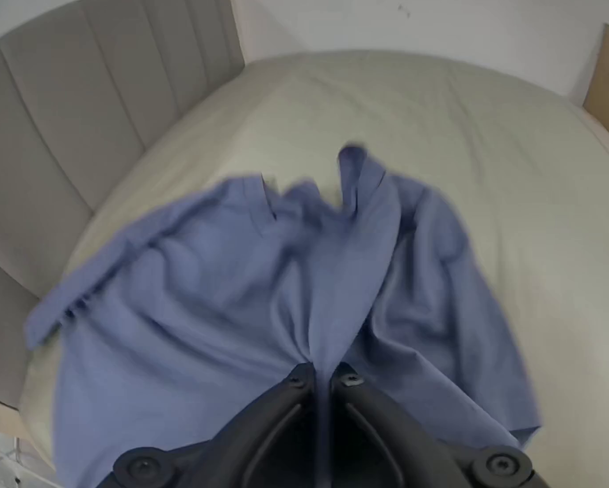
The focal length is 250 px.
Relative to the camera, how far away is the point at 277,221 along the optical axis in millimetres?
217

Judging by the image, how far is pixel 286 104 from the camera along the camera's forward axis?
419 mm

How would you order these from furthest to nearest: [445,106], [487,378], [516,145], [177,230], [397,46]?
[397,46]
[445,106]
[516,145]
[177,230]
[487,378]

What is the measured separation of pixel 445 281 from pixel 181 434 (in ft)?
0.705

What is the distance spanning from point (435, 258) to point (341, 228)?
0.251ft

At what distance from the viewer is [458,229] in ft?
0.610

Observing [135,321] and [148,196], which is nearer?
[135,321]

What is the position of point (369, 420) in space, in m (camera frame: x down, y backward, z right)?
(0.055, -0.064, 0.020)

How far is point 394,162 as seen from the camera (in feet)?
0.884

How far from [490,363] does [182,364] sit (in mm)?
213

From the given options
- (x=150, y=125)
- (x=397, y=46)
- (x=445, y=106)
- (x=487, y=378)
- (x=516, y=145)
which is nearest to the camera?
(x=487, y=378)

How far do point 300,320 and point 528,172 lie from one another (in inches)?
13.85

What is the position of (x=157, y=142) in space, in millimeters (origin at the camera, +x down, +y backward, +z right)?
(-207, -431, -298)

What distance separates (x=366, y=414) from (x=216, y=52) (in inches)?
33.43

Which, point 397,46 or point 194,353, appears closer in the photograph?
point 194,353

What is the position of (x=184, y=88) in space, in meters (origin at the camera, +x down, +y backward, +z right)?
(-0.373, -0.490, -0.289)

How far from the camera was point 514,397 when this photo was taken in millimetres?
107

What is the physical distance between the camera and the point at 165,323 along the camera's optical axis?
6.72 inches

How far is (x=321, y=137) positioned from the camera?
0.321 metres

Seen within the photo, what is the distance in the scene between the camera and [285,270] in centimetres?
18.2

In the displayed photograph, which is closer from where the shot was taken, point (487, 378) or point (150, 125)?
point (487, 378)

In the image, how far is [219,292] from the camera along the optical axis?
18.5 centimetres

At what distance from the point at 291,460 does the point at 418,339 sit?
0.110 metres
